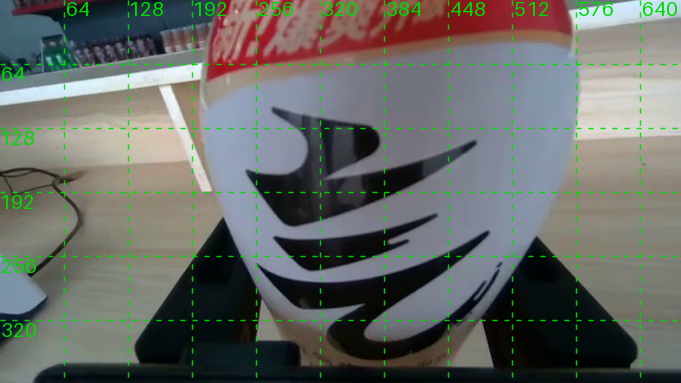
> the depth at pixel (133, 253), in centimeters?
40.4 cm
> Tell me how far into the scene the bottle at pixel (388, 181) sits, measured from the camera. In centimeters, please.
5.7 cm
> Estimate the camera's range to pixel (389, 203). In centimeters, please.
5.9 cm
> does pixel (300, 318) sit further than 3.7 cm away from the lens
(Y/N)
Y
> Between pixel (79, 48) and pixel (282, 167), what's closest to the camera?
pixel (282, 167)
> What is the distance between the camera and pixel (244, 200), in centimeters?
6.8 cm
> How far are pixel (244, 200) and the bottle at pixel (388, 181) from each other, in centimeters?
2.9 cm
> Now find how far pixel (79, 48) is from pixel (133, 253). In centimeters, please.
244.6 cm
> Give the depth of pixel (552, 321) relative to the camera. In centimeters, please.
6.9 cm
